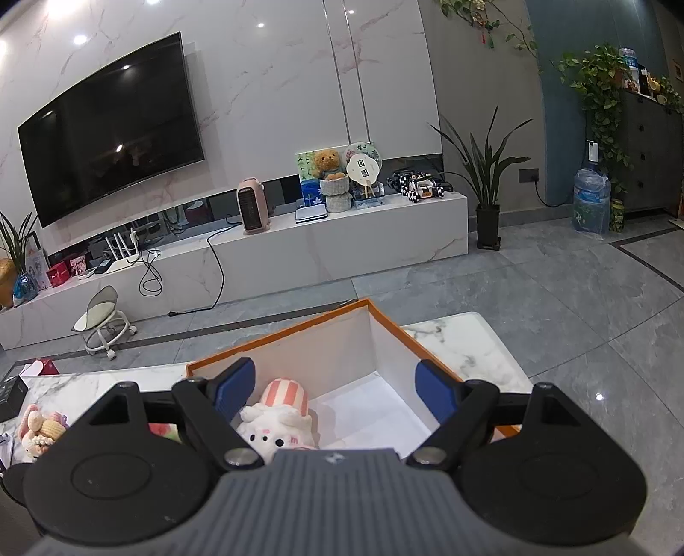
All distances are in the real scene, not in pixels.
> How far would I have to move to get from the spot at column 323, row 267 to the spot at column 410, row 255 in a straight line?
0.42 m
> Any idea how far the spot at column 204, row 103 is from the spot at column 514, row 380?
1.65 m
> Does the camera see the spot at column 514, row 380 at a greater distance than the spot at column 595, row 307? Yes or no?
no
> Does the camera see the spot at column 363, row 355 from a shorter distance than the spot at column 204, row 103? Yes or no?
yes
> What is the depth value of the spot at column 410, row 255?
1.53 m
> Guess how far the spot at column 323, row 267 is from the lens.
1.50 m
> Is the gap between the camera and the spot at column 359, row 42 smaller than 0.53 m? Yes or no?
no
